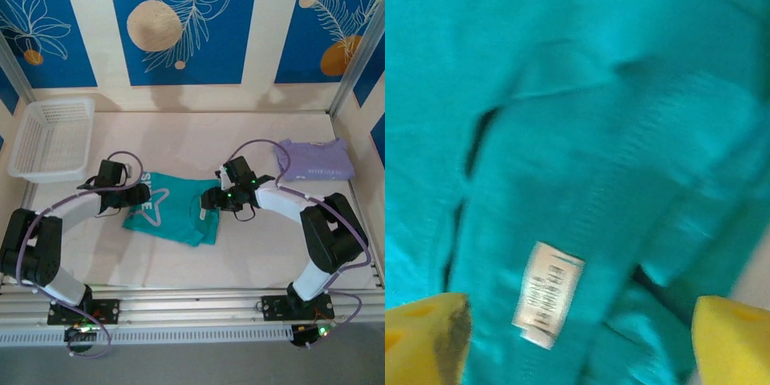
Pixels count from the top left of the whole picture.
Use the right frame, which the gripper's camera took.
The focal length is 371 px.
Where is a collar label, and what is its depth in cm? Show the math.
Pixel: (547, 293)
Endpoints: (522, 288), (570, 304)
Span in pixels = sqrt((570 - 522)**2 + (304 - 288)**2) = 51 px
True span ~ 1.8 cm
Depth = focal length * true span / span in pixels = 371 * 1.8 / 51 = 13.1 cm
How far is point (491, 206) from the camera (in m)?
0.13
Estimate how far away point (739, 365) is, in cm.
6.9
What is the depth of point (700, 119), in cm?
10.5
